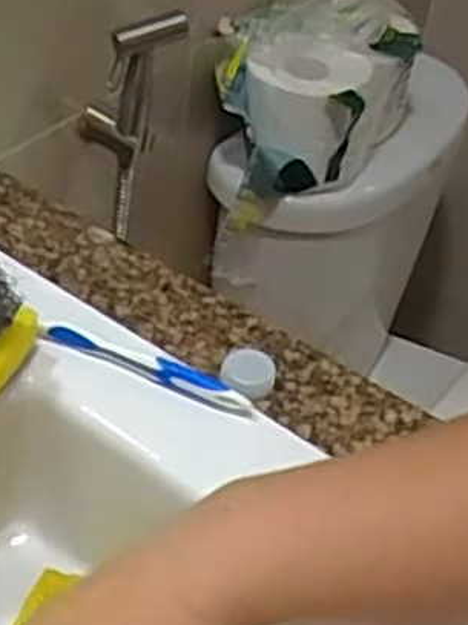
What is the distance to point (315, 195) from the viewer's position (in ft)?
3.16

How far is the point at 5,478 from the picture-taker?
55.6cm

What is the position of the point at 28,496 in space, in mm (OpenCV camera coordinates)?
(-112, 100, 560)

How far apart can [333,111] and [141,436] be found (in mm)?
489

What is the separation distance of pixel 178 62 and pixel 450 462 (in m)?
0.66

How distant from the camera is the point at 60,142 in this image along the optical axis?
2.786 ft

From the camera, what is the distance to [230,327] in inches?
25.16

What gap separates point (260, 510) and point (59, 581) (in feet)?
0.68

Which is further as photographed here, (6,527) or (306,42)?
(306,42)

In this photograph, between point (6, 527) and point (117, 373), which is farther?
point (6, 527)

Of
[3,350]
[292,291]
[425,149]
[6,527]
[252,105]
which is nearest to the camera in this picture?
[3,350]

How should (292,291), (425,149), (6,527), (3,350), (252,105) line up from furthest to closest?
(292,291)
(425,149)
(252,105)
(6,527)
(3,350)

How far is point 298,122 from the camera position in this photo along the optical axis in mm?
919

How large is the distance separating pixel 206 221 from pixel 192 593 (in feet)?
2.59

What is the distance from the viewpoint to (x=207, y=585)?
0.35 meters

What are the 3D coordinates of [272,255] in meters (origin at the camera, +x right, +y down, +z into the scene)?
(0.051, -0.076, 1.336)

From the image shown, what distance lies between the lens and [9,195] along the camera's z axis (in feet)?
2.33

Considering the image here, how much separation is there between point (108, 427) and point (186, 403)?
0.04 meters

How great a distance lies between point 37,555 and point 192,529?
217 mm

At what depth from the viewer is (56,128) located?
819 millimetres

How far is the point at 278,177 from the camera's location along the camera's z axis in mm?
952

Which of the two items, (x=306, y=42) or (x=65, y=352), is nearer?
(x=65, y=352)

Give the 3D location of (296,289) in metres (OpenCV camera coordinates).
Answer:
(0.087, -0.032, 1.378)
